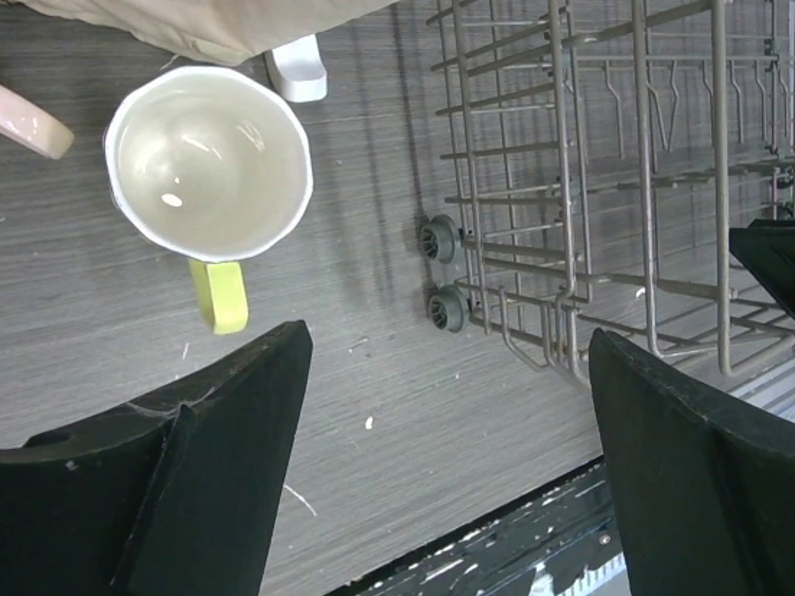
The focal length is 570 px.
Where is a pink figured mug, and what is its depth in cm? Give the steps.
Pixel: (20, 120)
Edge pixels: (19, 141), (36, 107)
Apparent span = √((36 - 19)² + (141 - 107)²) = 38 px
Actual span ≈ 1.6 cm
Distance from the camera = focal length × actual span / apparent span = 570 × 1.6 / 38 = 24.0 cm
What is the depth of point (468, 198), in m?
0.422
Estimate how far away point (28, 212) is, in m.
0.294
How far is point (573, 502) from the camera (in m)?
0.535
